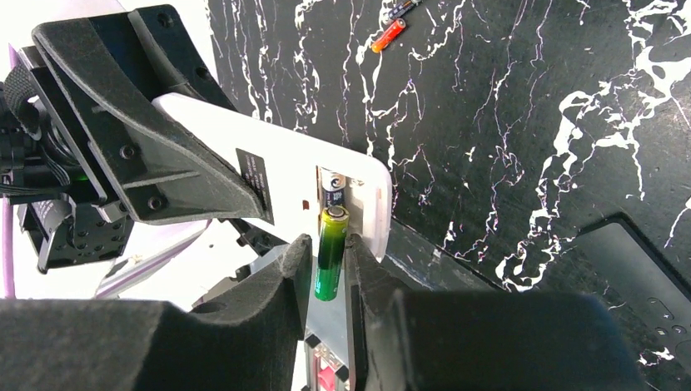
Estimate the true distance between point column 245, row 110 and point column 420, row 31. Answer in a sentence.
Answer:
In the real scene, point column 245, row 110 and point column 420, row 31 are separated by 39.7 cm, point to point.
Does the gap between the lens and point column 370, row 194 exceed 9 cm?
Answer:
Yes
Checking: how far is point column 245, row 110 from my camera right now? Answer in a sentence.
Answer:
The scene depth at point column 245, row 110 is 63.9 cm.
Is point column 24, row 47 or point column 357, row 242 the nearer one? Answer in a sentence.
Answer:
When point column 24, row 47 and point column 357, row 242 are compared by distance to the camera, the closer is point column 357, row 242.
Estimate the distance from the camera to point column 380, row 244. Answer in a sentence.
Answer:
Point column 380, row 244 is at a depth of 14.1 cm.
